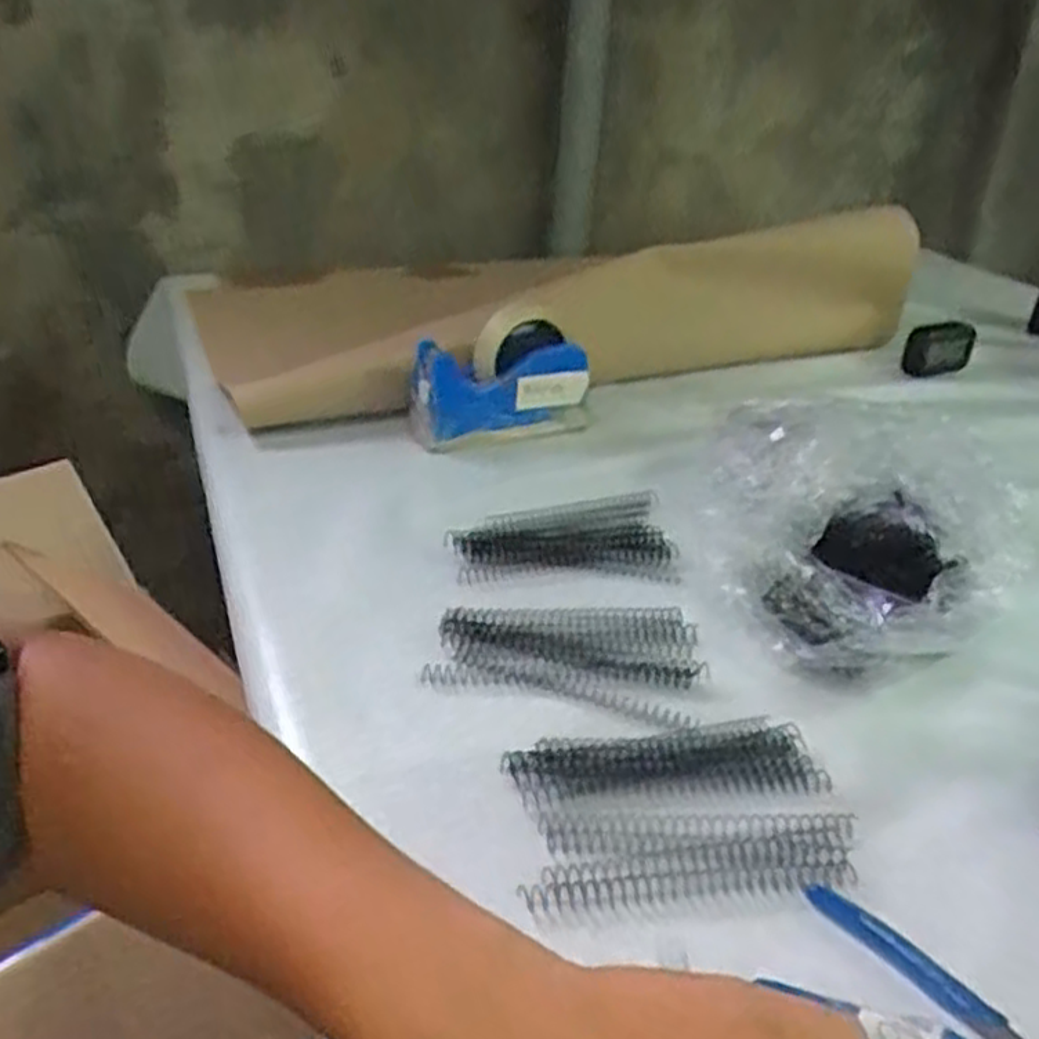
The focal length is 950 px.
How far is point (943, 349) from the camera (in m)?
1.05
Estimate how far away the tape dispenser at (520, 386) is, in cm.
84.5
